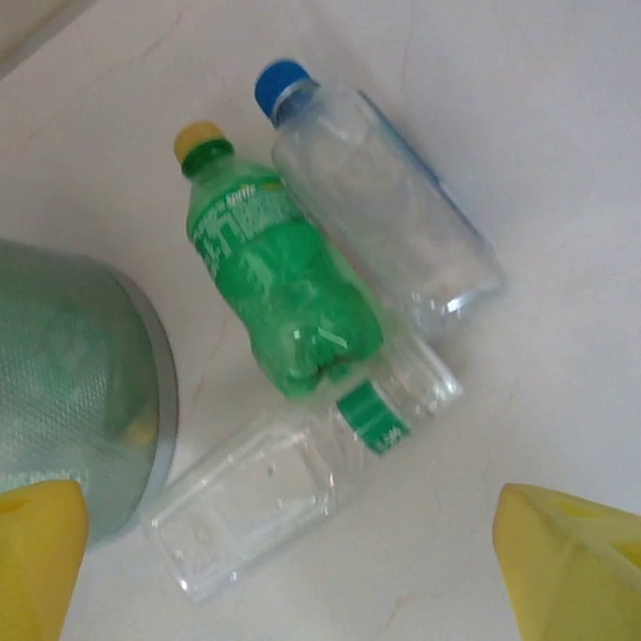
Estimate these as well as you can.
| the green label located at (373, 417) side relative to gripper (left/right) | Right. |
| the green label located at (373, 417) z-depth | 22.9 cm. |
| the green bottle located at (283, 286) offset from gripper (L/R) | Left 0.3 cm. |
